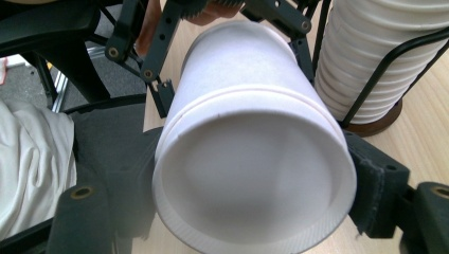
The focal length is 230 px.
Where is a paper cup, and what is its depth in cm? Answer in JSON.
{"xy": [254, 177], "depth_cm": 7.4}
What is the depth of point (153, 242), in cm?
24.1
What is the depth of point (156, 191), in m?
0.072
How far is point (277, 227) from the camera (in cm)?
8.2
